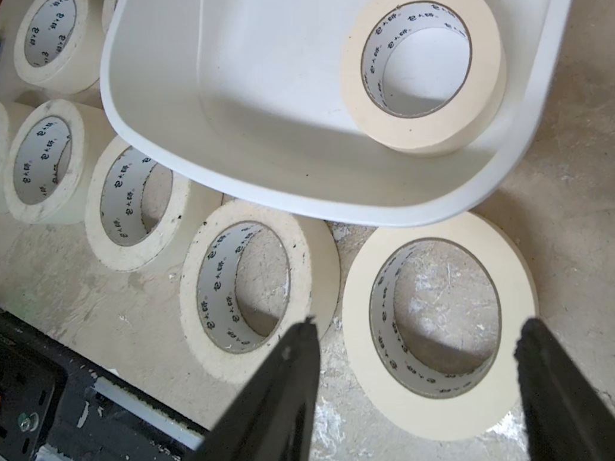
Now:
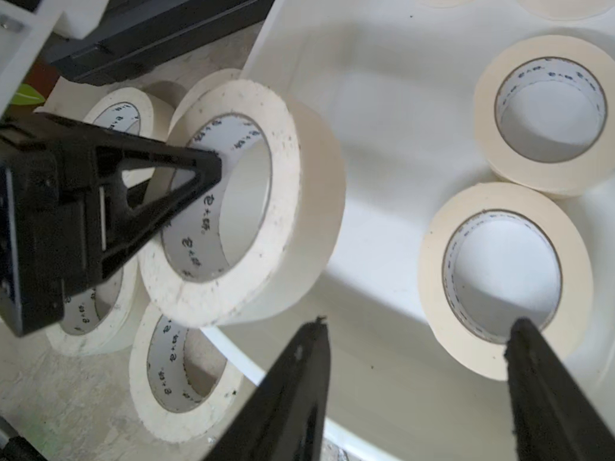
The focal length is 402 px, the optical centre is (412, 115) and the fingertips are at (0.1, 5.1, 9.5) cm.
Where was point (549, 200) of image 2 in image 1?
out of view
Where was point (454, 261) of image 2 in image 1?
[379, 70]
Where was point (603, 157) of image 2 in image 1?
out of view
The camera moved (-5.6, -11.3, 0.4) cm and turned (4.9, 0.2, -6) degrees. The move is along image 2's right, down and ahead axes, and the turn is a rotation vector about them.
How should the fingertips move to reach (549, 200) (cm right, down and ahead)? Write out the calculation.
Same point in image 1: out of view, so can't triangulate
Depth ≈ 27.9 cm
Right of the camera ≈ 9.5 cm
Down from the camera ≈ 5.5 cm
Offset = (right, down, depth) - fingertips = (9.5, 5.5, 27.9) - (0.1, 5.1, 9.5) = (9.4, 0.4, 18.4) cm
Between the fingers? no
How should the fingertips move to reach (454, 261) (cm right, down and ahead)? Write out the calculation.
Same point in image 1: (379, 70)
Lens distortion: small, but non-square pixels can throw off triangulation
Depth ≈ 31.0 cm
Right of the camera ≈ 3.2 cm
Down from the camera ≈ 10.5 cm
Offset = (right, down, depth) - fingertips = (3.2, 10.5, 31.0) - (0.1, 5.1, 9.5) = (3.1, 5.4, 21.5) cm
Between the fingers? no
